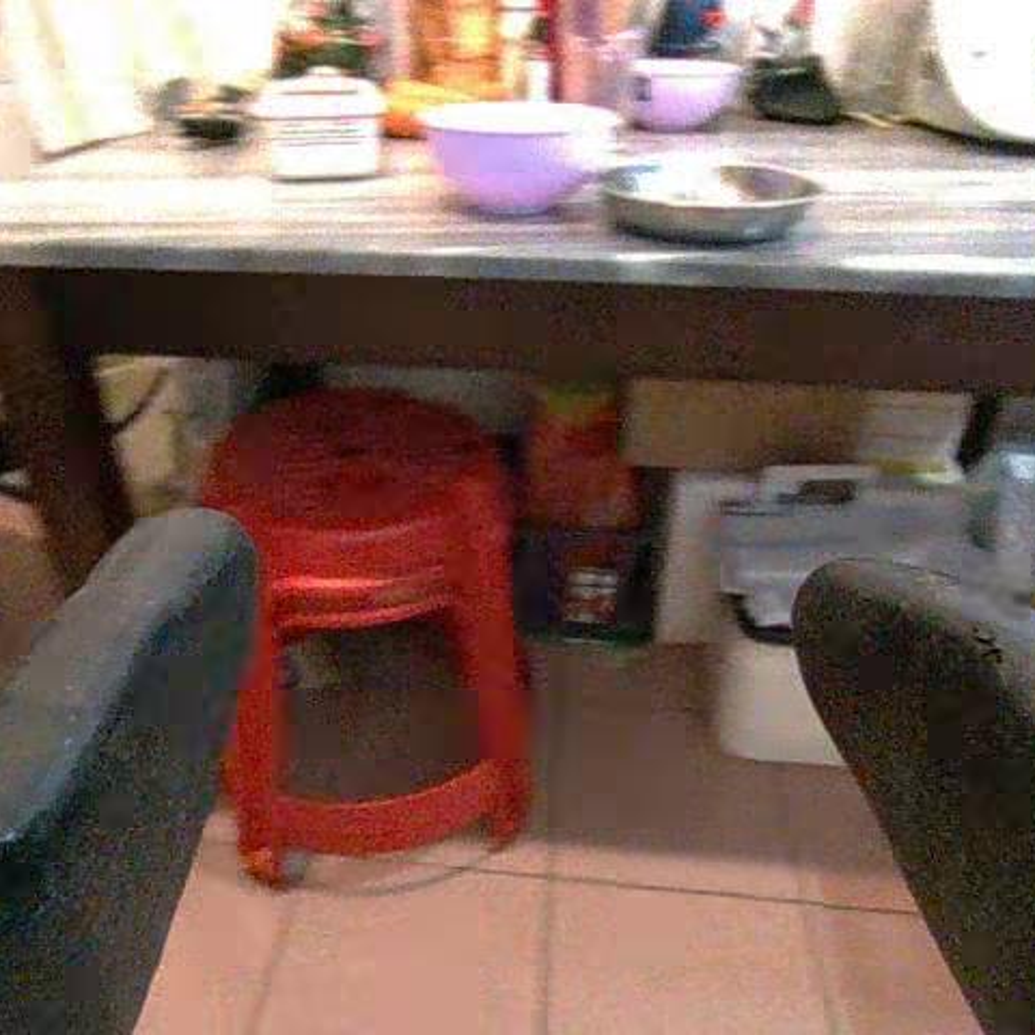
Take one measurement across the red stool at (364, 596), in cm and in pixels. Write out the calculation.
Real span ~ 49.2 cm
Endpoints: (347, 389), (387, 853)
Apparent span = sqrt((387 - 347)**2 + (853 - 389)**2) = 466 px
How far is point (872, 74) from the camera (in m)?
1.024
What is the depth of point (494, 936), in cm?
92.0
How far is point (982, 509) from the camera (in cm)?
107.1
